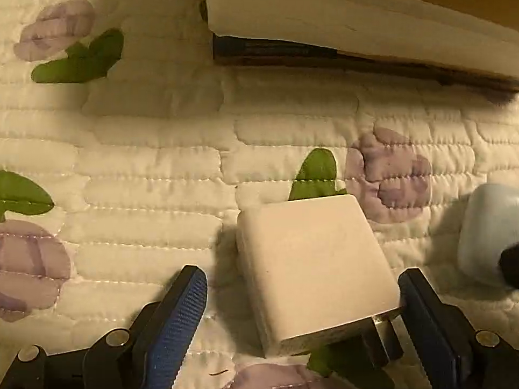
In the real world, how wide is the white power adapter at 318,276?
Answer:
About 4.6cm.
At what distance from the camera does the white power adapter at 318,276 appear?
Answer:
It's 10.2cm away.
